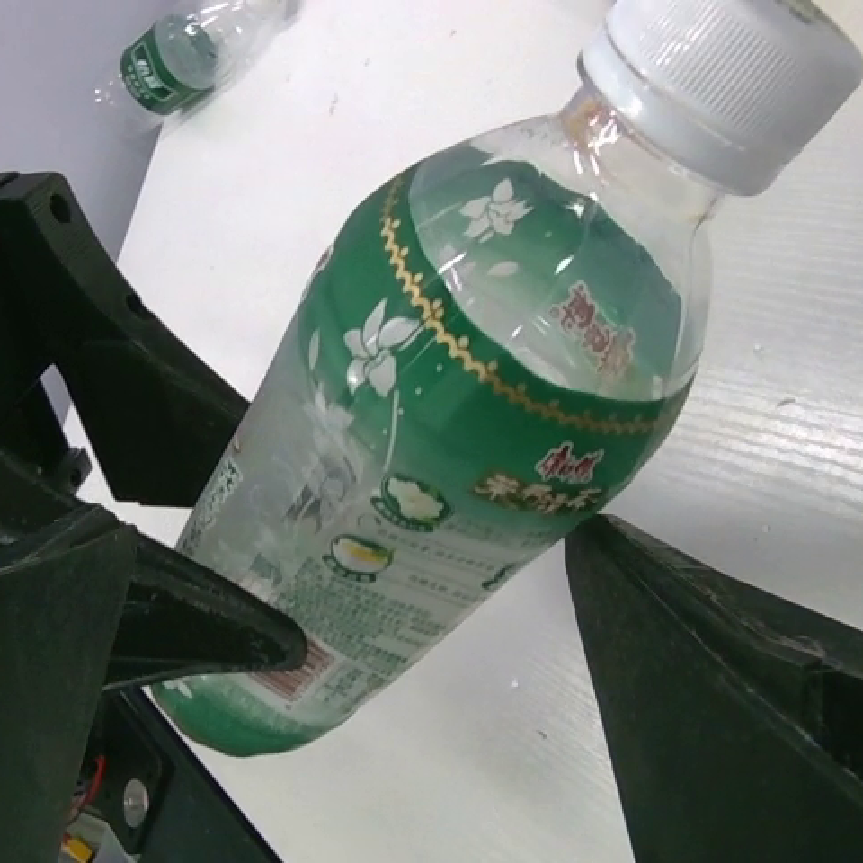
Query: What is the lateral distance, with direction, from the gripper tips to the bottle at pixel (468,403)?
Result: right: 1.8 centimeters
